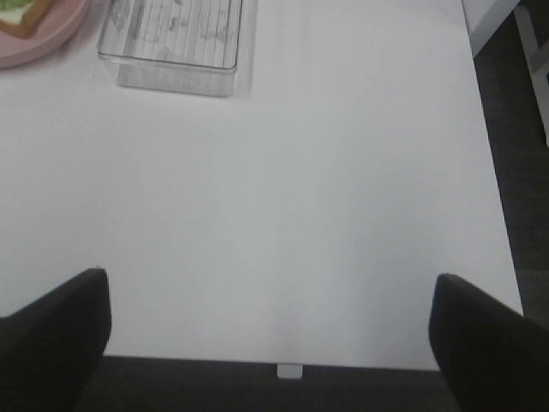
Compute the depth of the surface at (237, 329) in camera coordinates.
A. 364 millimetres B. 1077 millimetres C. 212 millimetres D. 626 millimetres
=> A
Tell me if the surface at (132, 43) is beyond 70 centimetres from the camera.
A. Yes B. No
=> B
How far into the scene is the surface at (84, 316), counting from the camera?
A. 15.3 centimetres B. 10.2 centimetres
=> B
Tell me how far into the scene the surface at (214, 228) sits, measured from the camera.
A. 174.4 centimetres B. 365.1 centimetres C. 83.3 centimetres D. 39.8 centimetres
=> D
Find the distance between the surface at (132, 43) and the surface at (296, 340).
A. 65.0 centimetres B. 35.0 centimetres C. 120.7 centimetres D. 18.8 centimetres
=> B
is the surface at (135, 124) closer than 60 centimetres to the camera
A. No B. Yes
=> B
